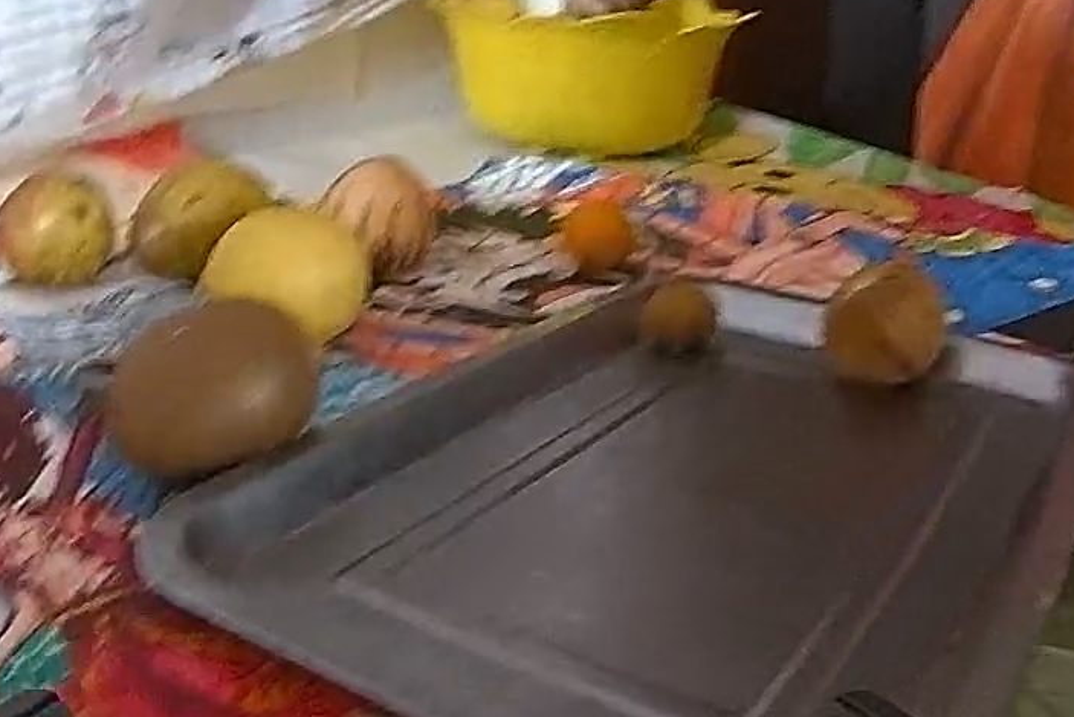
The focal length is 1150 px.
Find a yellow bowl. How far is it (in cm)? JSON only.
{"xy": [616, 86], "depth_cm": 68.1}
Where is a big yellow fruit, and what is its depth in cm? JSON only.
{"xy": [294, 259], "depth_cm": 40.5}
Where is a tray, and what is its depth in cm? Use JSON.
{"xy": [599, 561], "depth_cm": 29.7}
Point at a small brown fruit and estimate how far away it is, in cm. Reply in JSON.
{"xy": [888, 320], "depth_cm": 38.4}
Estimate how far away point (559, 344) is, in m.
0.411
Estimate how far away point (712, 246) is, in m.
0.543
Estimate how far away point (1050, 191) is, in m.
0.882
